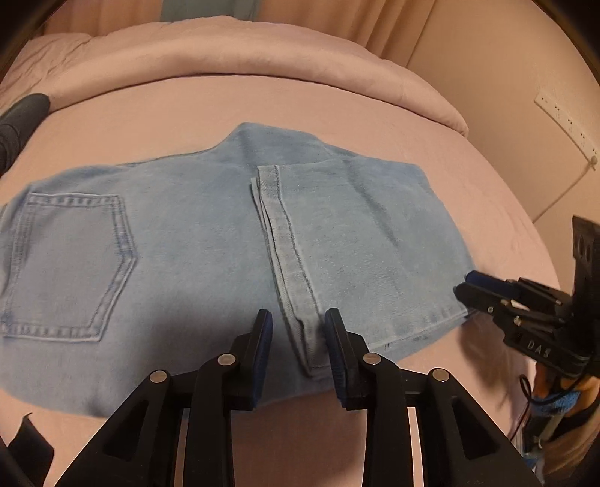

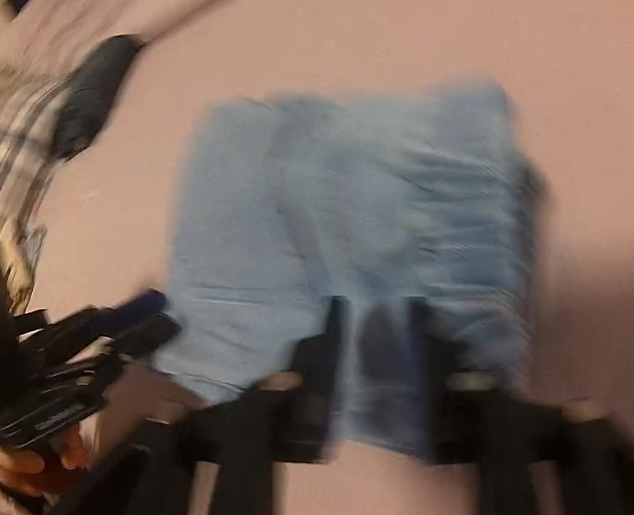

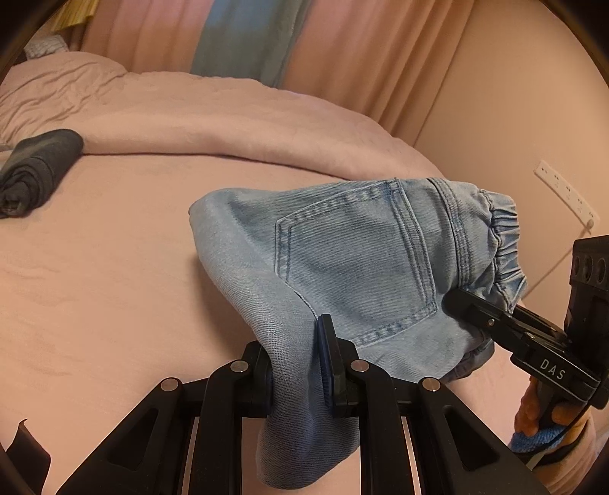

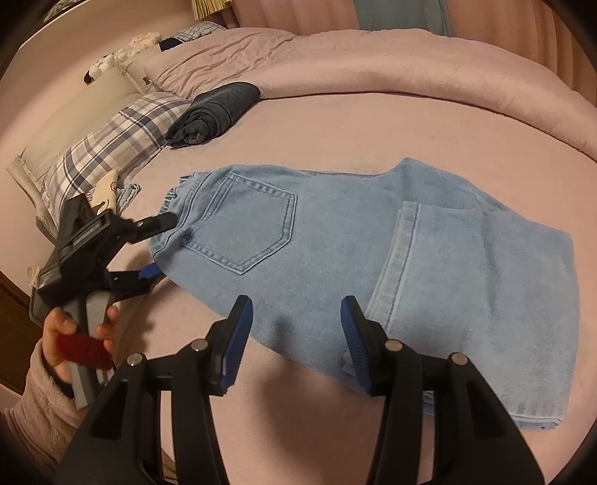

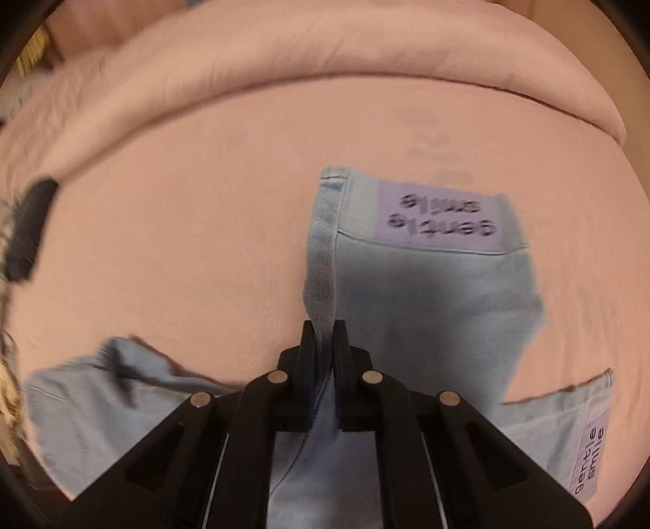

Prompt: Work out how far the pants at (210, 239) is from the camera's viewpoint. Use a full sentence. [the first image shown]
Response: Measured from the camera, the pants at (210, 239) are 0.130 m away.

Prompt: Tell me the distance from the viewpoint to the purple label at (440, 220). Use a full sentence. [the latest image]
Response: The purple label at (440, 220) has a depth from the camera of 0.133 m.

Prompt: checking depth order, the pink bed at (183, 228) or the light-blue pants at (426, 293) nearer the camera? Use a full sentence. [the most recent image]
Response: Measured from the camera, the closer of the pink bed at (183, 228) and the light-blue pants at (426, 293) is the light-blue pants.

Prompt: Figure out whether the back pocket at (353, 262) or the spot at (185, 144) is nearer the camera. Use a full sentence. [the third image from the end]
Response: Between the spot at (185, 144) and the back pocket at (353, 262), the lens is nearest to the back pocket at (353, 262).

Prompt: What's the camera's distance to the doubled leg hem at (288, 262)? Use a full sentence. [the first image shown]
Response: Relative to the camera, the doubled leg hem at (288, 262) sits at a depth of 0.133 m.

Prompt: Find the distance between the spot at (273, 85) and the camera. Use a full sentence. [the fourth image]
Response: The image puts the spot at (273, 85) at a depth of 0.476 m.

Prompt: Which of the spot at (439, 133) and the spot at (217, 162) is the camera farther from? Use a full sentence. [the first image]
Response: Between the spot at (217, 162) and the spot at (439, 133), the one that lies farther from the camera is the spot at (439, 133).

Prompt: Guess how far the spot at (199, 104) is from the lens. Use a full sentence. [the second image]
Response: The image puts the spot at (199, 104) at a depth of 0.361 m.

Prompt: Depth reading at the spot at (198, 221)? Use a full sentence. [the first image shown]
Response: From the lens, the spot at (198, 221) is about 0.134 m away.

